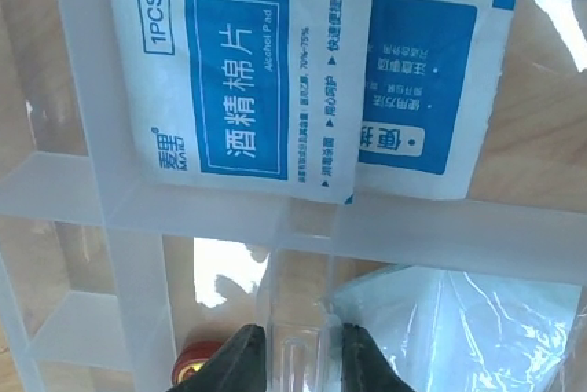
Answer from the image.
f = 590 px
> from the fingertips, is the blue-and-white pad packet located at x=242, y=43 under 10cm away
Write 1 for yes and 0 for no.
1
